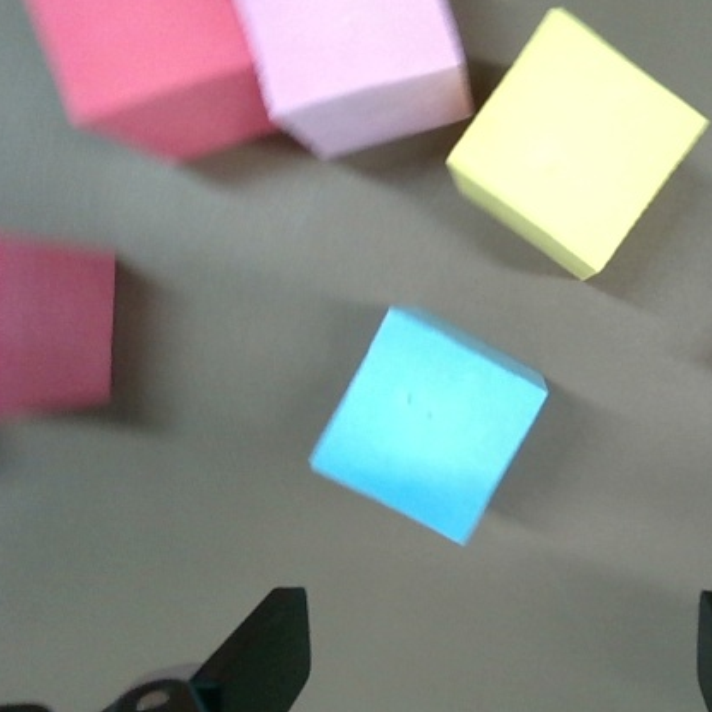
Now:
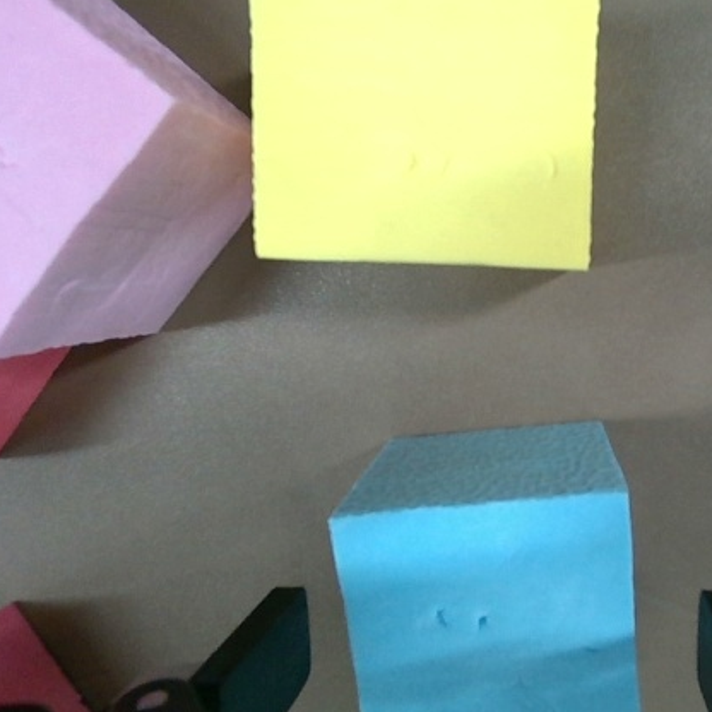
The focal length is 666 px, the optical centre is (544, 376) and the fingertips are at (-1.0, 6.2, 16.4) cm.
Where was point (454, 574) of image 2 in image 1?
[432, 380]
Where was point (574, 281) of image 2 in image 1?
[578, 287]
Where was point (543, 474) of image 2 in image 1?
[507, 362]
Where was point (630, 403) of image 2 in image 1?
[563, 375]
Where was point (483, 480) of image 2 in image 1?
[476, 344]
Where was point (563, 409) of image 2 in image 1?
[525, 355]
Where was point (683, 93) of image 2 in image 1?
[700, 228]
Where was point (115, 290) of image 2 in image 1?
[345, 121]
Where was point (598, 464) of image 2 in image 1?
[536, 378]
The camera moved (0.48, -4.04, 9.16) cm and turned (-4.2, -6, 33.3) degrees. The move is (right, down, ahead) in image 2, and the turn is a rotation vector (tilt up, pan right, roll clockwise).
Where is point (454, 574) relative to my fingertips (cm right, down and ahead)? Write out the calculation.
In image 1: (432, 380)
Lens distortion: small
Corrected for the turn = (432, 380) rotated by (4.2, 6, -33.3) degrees = (506, 375)
Disparity in y = 375 - 574 = -199 px
Pixels from centre = 375 - 376 = -1 px
Depth = (focal length · move down - pixels from centre · move ahead) / disparity = (666 · (-4.04) - (-1) · 9.16) / (-199) = (-2690.64 - (-9.16)) / (-199) = -2681.48 / (-199) = 13.5 cm
Right of the camera = (x - centre x) · depth / focal length = (454 - 544) · 13.5 / 666 = -1.8 cm
Down from the camera = (y - centre y) · depth / focal length = (574 - 376) · 13.5 / 666 = 4.0 cm
From the fingertips = (right, down, depth) - fingertips = (-1.8, 4.0, 13.5) - (-1.0, 6.2, 16.4) = (-0.8, -2.2, -2.9) cm
Is that point where the fingertips would close? no
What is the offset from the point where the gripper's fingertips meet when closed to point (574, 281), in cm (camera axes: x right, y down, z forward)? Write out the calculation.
In image 1: (578, 287)
Lens distortion: small
Corrected for the turn = (578, 287) rotated by (4.2, 6, -33.3) degrees = (576, 215)
Disparity in y = 215 - 281 = -66 px
Pixels from centre = 215 - 376 = -161 px
Depth = (focal length · move down - pixels from centre · move ahead) / disparity = (666 · (-4.04) - (-161) · 9.16) / (-66) = (-2690.64 - (-1474.76)) / (-66) = -1215.88 / (-66) = 18.4 cm
Right of the camera = (x - centre x) · depth / focal length = (574 - 544) · 18.4 / 666 = 0.8 cm
Down from the camera = (y - centre y) · depth / focal length = (281 - 376) · 18.4 / 666 = -2.6 cm
From the fingertips = (right, down, depth) - fingertips = (0.8, -2.6, 18.4) - (-1.0, 6.2, 16.4) = (1.8, -8.8, 2.0) cm
Is that point where the fingertips would close? no
